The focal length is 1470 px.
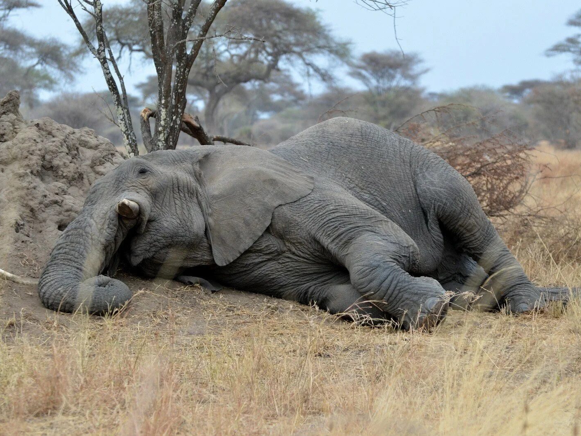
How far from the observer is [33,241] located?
1076 centimetres

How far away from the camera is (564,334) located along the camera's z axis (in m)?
9.37

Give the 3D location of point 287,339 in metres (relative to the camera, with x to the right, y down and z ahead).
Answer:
(-0.02, 0.73, 8.78)

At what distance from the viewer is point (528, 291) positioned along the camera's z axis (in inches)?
452

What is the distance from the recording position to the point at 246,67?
5430 centimetres

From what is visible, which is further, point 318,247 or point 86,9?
point 86,9

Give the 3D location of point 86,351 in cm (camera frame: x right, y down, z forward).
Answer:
(-100, 65, 715)

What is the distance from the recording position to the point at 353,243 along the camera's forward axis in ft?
32.7

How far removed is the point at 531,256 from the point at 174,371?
25.3 feet

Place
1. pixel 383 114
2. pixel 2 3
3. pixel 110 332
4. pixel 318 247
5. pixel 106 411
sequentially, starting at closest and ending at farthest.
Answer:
pixel 106 411 < pixel 110 332 < pixel 318 247 < pixel 2 3 < pixel 383 114

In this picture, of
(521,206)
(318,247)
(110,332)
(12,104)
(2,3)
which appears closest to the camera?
(110,332)

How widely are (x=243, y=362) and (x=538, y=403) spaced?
1745mm

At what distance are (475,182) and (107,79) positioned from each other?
15.0 ft

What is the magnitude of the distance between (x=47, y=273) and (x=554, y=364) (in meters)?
3.20

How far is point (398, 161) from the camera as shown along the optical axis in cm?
1187

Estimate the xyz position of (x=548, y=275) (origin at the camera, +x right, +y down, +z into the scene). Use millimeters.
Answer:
(2335, 522, 13272)

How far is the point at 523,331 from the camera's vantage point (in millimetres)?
9728

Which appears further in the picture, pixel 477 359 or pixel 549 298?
pixel 549 298

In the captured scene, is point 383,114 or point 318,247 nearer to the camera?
point 318,247

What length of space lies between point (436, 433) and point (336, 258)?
4538mm

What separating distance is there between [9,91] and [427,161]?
11.8 feet

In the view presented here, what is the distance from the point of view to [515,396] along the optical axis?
6.60 meters

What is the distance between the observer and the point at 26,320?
28.3 feet
